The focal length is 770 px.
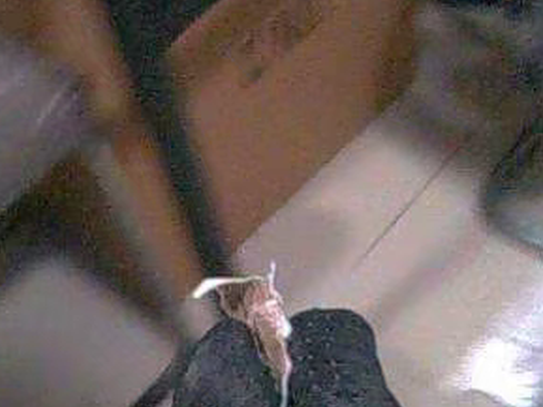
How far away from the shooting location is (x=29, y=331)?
918 millimetres

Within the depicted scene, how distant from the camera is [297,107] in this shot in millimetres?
908

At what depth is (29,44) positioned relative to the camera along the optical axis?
61.8 centimetres

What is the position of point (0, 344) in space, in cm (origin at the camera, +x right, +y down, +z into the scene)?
(-33.6, 17.4, 91.1)

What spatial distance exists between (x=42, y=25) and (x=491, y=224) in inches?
22.69

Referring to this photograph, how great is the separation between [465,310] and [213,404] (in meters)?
0.83

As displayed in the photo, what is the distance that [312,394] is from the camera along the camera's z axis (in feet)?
0.24

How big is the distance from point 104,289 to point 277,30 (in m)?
0.38

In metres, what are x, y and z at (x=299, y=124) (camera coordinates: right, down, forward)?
(0.031, -0.091, 0.927)

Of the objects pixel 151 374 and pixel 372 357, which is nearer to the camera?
pixel 372 357

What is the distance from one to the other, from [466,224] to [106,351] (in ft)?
1.50

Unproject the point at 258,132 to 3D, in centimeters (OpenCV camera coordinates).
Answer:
(-1.6, -7.7, 86.9)

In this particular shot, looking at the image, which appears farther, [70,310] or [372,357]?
[70,310]

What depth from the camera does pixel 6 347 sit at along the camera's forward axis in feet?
2.98

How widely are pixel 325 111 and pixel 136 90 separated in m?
0.50

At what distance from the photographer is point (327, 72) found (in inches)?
36.29

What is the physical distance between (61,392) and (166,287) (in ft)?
0.74

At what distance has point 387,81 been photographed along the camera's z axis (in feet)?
3.44

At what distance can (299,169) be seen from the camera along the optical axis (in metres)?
0.98

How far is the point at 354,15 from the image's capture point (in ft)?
2.99
